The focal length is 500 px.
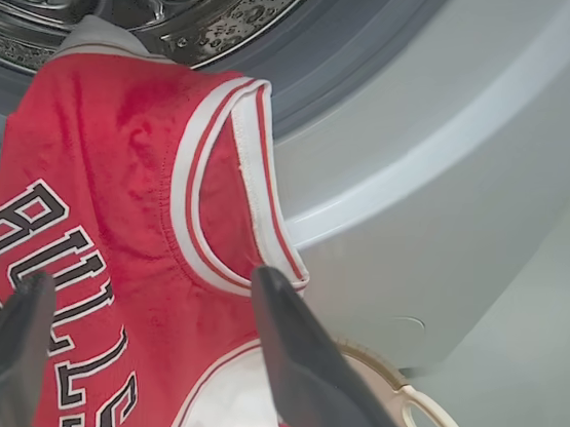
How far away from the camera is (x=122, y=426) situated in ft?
0.826

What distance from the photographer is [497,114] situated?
0.897 feet

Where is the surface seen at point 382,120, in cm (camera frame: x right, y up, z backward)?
(4.5, 4.5, -26.5)

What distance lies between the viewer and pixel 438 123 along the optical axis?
276 millimetres

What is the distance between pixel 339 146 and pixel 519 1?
0.305 ft

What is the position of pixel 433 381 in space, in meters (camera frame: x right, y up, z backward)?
(0.152, -0.177, -0.582)

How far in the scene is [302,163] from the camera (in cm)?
27.4

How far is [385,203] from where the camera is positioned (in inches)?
11.45

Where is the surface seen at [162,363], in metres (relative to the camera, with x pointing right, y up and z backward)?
(-0.069, -0.087, -0.282)

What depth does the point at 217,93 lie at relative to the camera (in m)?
0.213

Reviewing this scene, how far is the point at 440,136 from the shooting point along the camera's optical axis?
0.282 m

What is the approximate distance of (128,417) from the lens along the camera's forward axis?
25.5 centimetres

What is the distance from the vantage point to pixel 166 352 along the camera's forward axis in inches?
10.99
